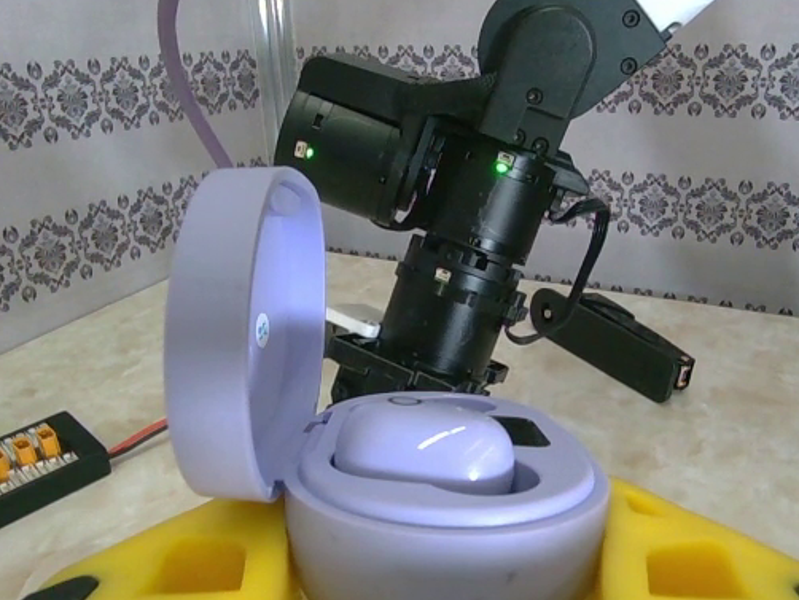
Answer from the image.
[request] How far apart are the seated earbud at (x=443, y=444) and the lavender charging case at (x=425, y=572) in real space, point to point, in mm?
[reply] That's roughly 16 millimeters.
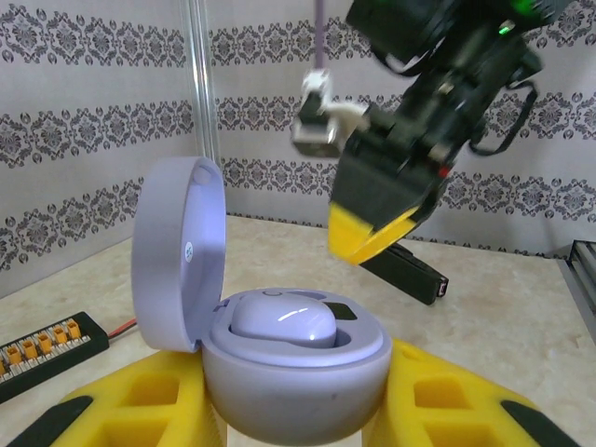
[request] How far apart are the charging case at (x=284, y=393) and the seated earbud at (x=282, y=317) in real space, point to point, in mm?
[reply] That's roughly 17 millimeters.
